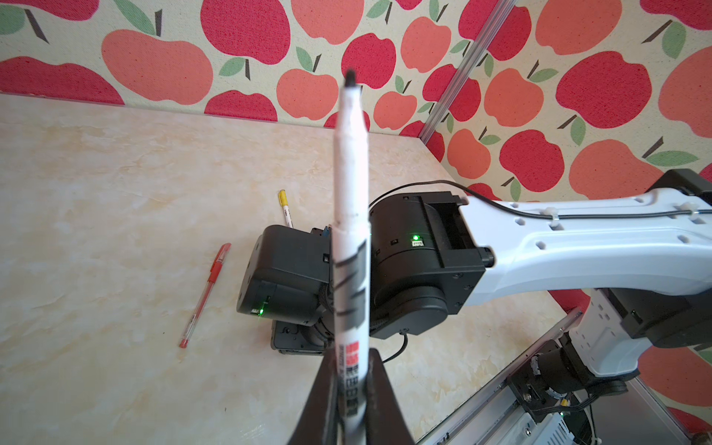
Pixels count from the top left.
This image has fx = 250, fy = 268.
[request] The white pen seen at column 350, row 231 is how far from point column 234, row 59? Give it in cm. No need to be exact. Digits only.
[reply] 68
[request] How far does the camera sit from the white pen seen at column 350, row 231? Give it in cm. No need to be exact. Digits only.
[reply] 6
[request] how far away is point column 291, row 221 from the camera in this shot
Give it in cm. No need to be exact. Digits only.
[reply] 49
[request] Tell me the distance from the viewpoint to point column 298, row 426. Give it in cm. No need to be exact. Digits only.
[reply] 6
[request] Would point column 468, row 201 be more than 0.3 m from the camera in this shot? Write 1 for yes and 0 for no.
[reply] 0
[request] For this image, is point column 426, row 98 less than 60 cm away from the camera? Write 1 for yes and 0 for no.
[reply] 0
